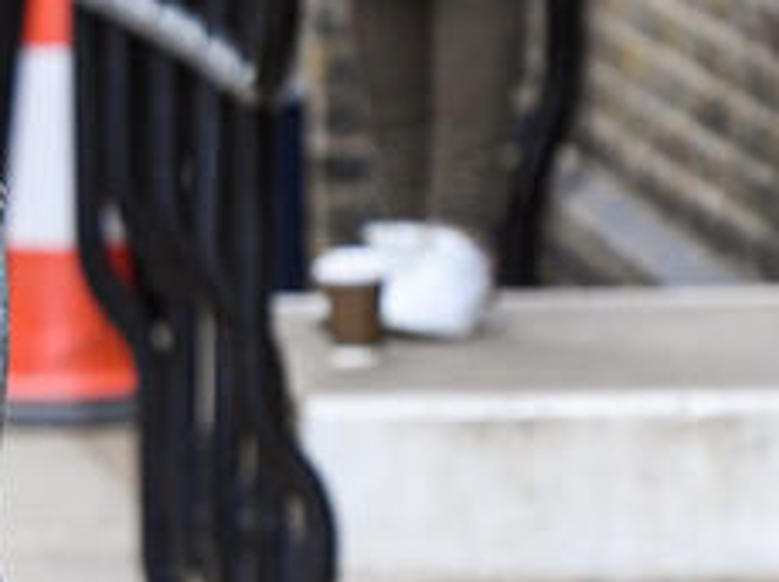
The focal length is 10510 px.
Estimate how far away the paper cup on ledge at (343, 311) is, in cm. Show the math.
Endpoints: (345, 246), (358, 364)
True size ~ 17.5 cm
Apparent size = sqrt((358 - 345)**2 + (364 - 246)**2) = 119 px
Depth = focal length * true size / apparent size = 10510 * 17.5 / 119 = 1545.6 cm
